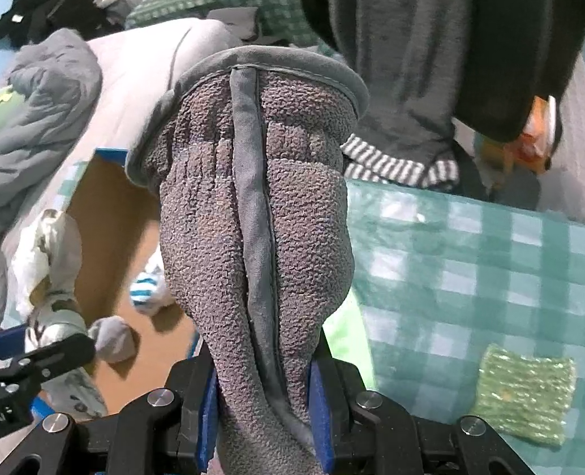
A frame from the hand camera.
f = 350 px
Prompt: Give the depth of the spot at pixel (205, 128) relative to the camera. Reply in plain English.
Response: Roughly 9.4 centimeters.

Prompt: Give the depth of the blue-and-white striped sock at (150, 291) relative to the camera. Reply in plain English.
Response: Roughly 33.9 centimeters.

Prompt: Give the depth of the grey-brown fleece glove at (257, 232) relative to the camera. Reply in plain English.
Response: Roughly 9.1 centimeters.

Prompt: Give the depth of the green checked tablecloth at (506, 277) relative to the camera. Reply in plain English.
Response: Roughly 28.7 centimeters.

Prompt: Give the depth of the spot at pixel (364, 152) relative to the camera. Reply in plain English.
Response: Roughly 61.4 centimeters.

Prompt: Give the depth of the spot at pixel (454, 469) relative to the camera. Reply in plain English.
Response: Roughly 5.9 centimeters.

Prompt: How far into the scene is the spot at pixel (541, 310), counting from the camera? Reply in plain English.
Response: About 26.4 centimeters.

